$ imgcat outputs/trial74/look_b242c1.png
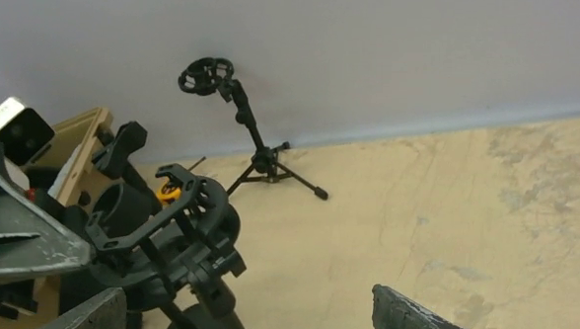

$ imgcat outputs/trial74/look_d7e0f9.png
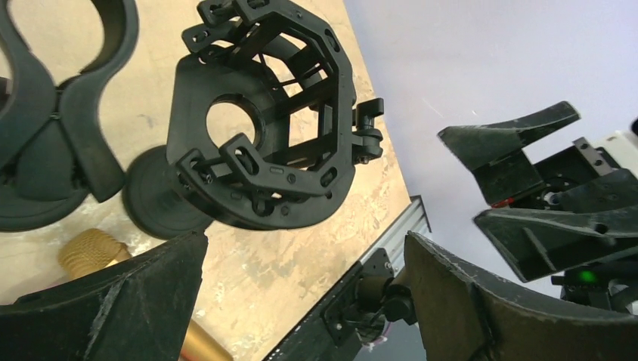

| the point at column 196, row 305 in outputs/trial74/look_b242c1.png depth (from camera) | 20.2 inches |
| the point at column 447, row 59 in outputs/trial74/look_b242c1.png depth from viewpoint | 24.4 inches |
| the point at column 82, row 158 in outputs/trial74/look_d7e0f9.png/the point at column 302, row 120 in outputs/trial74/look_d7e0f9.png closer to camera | the point at column 82, row 158 in outputs/trial74/look_d7e0f9.png |
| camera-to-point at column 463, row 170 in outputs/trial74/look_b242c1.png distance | 20.9 inches |
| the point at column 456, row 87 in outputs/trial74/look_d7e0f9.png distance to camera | 24.8 inches |
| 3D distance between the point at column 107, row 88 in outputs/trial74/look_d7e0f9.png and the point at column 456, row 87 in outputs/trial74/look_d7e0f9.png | 22.7 inches |
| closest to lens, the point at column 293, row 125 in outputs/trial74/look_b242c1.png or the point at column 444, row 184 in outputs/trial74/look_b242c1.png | the point at column 444, row 184 in outputs/trial74/look_b242c1.png |
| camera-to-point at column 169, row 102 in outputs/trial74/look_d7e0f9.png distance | 15.3 inches |
